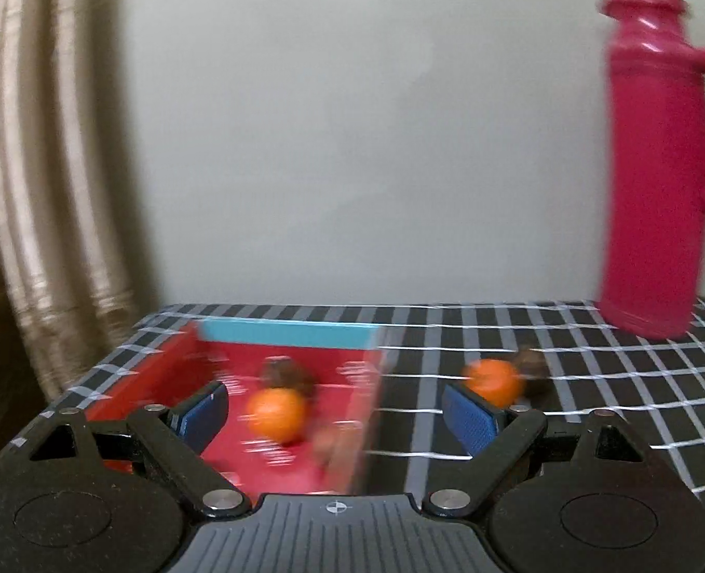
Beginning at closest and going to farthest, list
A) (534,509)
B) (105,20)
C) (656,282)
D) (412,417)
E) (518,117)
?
1. (534,509)
2. (412,417)
3. (656,282)
4. (518,117)
5. (105,20)

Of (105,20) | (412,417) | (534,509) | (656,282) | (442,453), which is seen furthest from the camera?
(105,20)

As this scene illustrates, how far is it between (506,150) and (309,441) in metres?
0.37

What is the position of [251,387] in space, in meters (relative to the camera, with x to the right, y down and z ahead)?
(-0.086, 0.086, 0.316)

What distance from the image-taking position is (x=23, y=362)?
500mm

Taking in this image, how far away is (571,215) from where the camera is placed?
41.1 cm

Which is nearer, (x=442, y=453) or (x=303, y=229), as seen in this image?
(x=442, y=453)

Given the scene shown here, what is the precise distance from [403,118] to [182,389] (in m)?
0.37

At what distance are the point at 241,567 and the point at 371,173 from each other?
1.469 feet

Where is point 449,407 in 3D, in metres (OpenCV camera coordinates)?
(0.033, 0.041, 0.126)

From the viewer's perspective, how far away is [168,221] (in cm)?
53.7

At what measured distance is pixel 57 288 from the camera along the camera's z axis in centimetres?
44.9

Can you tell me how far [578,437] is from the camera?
8.0 centimetres

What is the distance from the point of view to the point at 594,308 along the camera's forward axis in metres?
0.40

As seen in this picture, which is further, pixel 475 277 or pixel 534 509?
pixel 475 277

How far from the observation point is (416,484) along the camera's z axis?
0.692ft

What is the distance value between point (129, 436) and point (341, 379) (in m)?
0.24

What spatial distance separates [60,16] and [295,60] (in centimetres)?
39.1

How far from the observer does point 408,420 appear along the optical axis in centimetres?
27.0

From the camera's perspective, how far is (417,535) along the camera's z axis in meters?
0.05

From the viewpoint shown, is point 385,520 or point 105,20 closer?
point 385,520

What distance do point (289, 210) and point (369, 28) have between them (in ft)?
0.83

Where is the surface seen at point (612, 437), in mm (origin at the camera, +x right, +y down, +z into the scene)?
(67, 38, 78)
